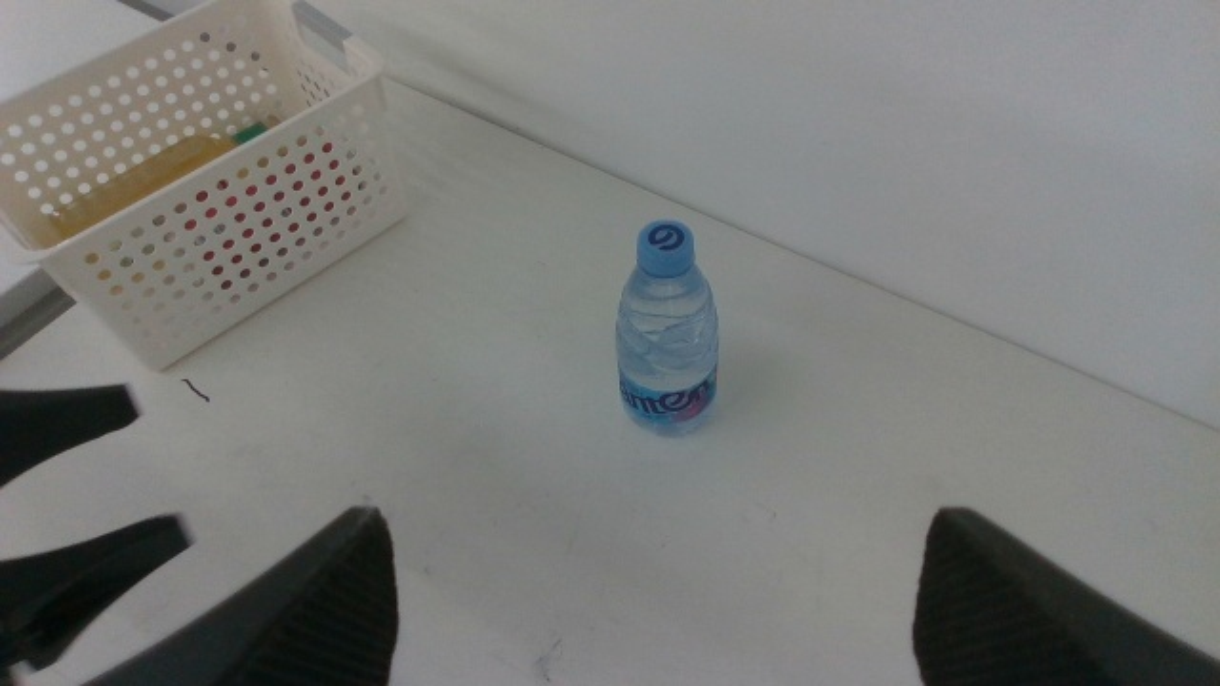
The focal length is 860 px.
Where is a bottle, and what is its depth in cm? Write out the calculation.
Position in the image: (666, 328)
Opposite edges: (616, 322), (717, 322)
Size in the image = 717 − 616 = 101 px
Real size ≈ 6.0 cm
Distance = focal length × real size ÷ size in the image = 860 × 6.0 ÷ 101 = 51.1 cm
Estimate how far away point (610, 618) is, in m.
0.51
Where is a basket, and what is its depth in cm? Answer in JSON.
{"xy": [210, 191], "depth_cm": 57.0}
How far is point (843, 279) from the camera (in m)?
0.68
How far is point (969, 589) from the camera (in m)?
0.10
